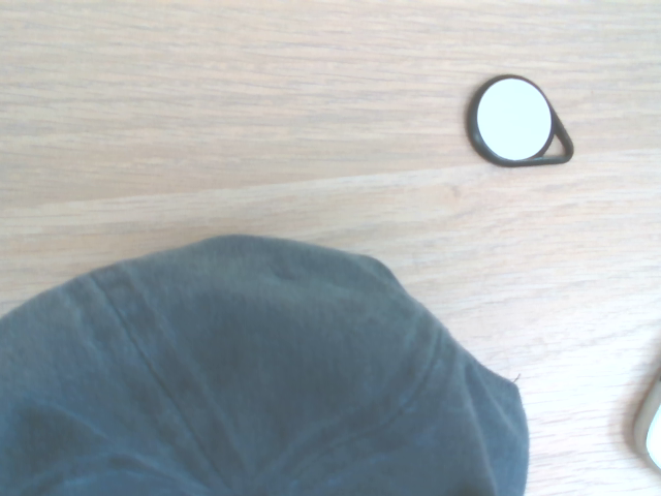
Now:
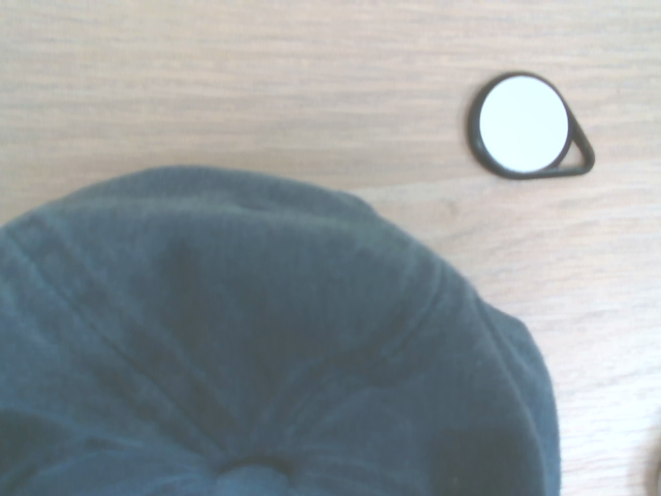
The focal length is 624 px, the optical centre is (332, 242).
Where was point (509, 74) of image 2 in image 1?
[501, 77]
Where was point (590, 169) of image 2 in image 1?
[570, 159]
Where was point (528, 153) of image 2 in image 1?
[518, 144]
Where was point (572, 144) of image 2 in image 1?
[554, 137]
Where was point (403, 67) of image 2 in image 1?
[412, 70]
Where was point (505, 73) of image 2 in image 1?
[498, 76]
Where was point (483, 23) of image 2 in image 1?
[479, 34]
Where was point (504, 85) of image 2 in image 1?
[497, 86]
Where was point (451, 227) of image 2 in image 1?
[455, 208]
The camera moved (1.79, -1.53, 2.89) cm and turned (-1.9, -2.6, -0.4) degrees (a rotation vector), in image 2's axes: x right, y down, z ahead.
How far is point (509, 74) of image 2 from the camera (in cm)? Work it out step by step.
In image 1: (501, 77)
Lens distortion: small
Corrected for the turn = (501, 77) rotated by (1.9, 2.6, 0.4) degrees = (535, 54)
Parallax in x = 535 - 509 = 26 px
Pixels from centre = 535 - 332 = 203 px
Depth = (focal length * move right - pixels from centre * move ahead) / parallax = (624 * 1.79 - 203 * 2.89) / 26 = (1116.96 - 586.67) / 26 = 530.29 / 26 = 20.4 cm
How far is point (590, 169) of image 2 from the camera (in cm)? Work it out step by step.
In image 1: (570, 159)
Lens distortion: small
Corrected for the turn = (570, 159) rotated by (1.9, 2.6, 0.4) degrees = (605, 138)
Parallax in y = 138 - 169 = -31 px
Pixels from centre = 138 - 242 = -104 px
Depth = (focal length * move down - pixels from centre * move ahead) / parallax = (624 * (-1.53) - (-104) * 2.89) / (-31) = (-954.72 - (-300.56)) / (-31) = -654.16 / (-31) = 21.1 cm
